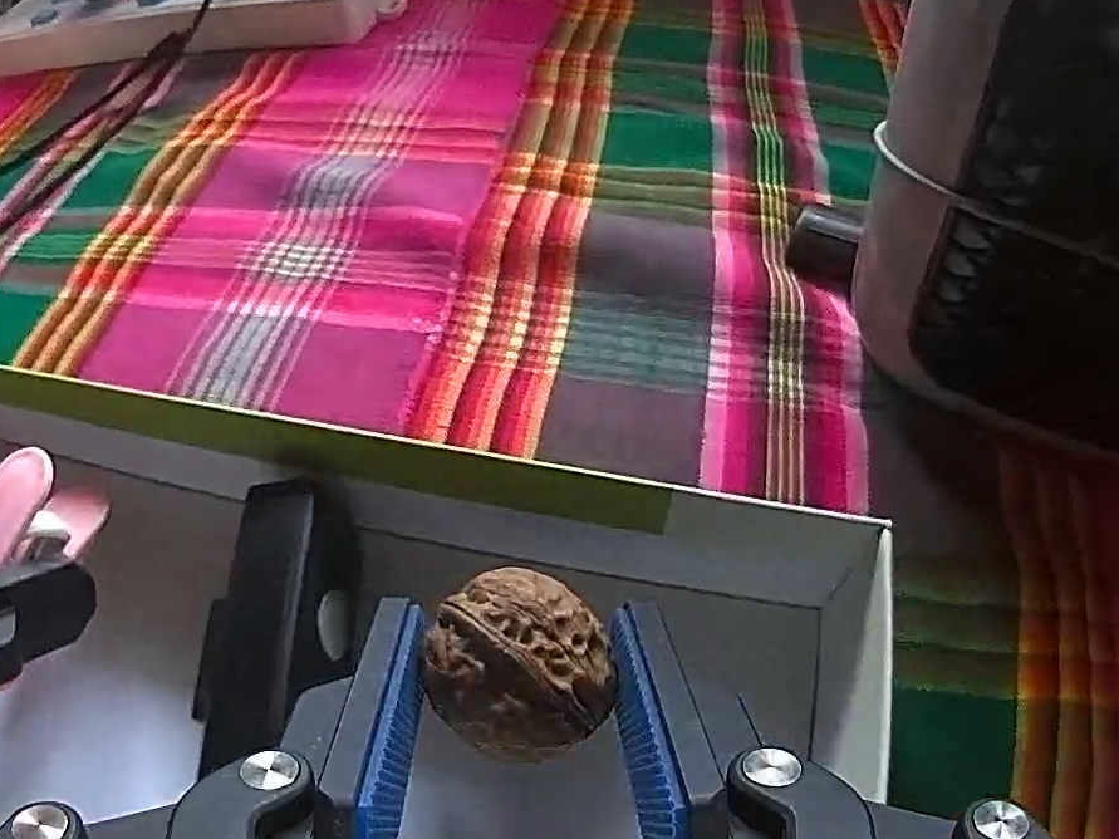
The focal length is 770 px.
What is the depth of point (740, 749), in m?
0.082
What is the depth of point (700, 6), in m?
0.312
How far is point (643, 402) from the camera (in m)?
0.179
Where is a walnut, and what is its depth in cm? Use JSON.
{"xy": [518, 665], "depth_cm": 10.8}
